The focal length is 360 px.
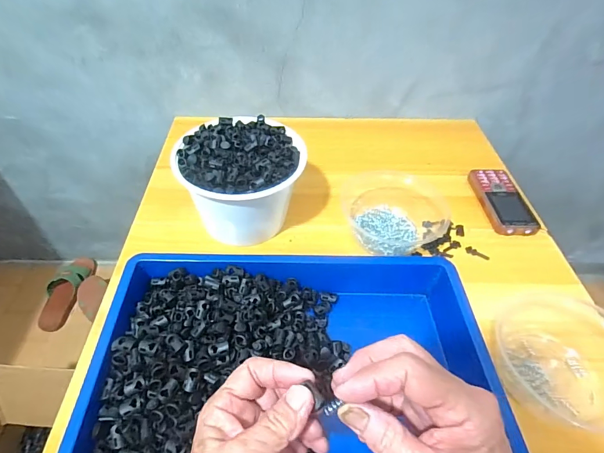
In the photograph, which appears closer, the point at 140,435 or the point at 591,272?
the point at 140,435

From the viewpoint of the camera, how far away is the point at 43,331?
90.4cm

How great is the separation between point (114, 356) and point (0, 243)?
0.994 m

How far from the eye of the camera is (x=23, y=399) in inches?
27.33

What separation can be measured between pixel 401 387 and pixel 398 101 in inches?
24.16

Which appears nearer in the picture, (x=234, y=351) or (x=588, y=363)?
(x=234, y=351)

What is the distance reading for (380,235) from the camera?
1.664 feet

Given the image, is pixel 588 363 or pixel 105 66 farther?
pixel 105 66

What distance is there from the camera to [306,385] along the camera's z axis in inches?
9.86

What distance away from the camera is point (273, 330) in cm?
37.4

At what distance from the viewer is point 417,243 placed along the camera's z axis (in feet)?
1.673

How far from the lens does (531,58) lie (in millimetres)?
673

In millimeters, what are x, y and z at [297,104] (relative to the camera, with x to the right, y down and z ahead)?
(-12, -238, 711)

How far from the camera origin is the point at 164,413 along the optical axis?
0.297 metres

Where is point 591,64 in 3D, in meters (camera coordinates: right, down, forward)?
(0.512, -0.290, 0.701)

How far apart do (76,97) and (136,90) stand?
0.416ft

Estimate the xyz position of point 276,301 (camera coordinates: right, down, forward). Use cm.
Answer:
(-3.1, 8.5, 41.1)

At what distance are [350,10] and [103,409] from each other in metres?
0.644

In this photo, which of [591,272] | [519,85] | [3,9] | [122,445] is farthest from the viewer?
[591,272]

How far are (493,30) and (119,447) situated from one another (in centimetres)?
76.5

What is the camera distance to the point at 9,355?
2.921 ft

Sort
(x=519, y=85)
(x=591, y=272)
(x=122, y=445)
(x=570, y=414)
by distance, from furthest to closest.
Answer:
(x=591, y=272) → (x=519, y=85) → (x=570, y=414) → (x=122, y=445)

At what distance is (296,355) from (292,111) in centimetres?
50.4
